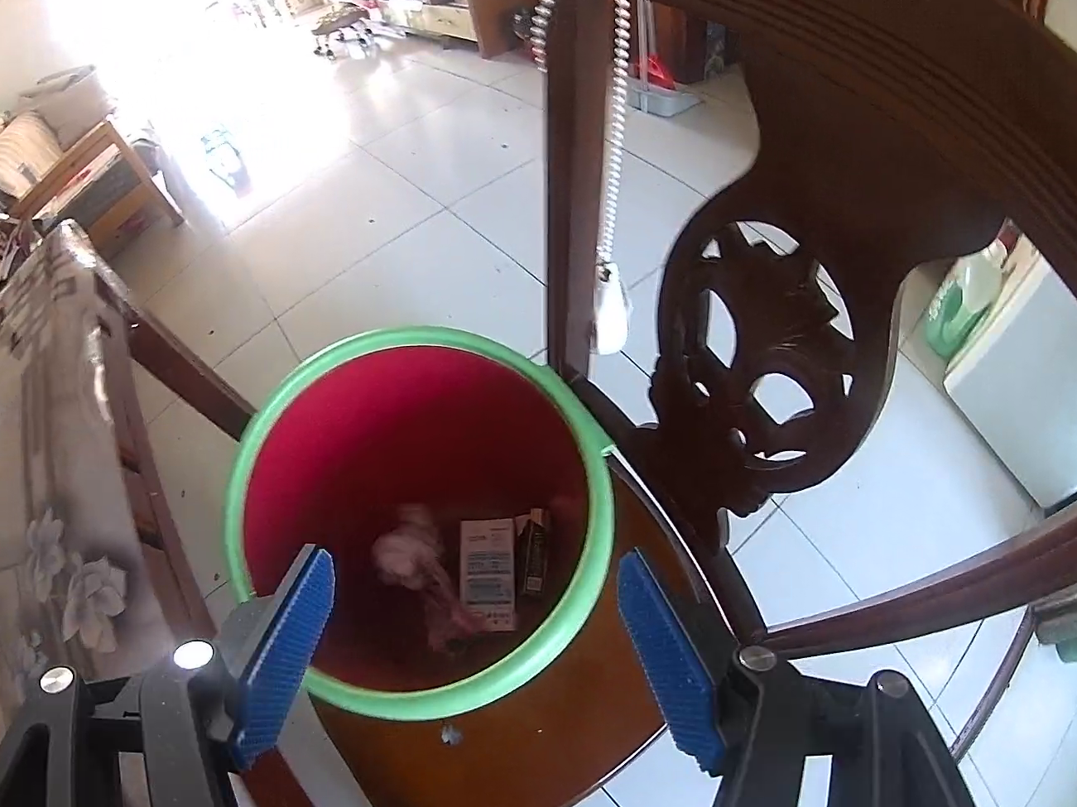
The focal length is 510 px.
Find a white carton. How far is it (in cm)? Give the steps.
Location: (487, 574)
Endpoints: (460, 576), (514, 575)
Size in the image = √((514 − 460)² + (576 − 575)²) = 54 px
Physical size ≈ 5.1 cm
Distance = focal length × physical size ÷ size in the image = 510 × 5.1 ÷ 54 = 48.2 cm
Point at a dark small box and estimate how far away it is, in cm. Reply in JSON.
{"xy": [534, 548], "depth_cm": 46.7}
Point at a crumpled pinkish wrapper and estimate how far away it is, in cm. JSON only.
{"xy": [411, 540], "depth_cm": 46.1}
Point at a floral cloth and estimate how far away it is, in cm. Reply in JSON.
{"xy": [51, 467], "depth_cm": 27.0}
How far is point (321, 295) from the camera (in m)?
1.35
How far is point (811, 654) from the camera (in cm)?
26.1
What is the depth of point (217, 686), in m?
0.07
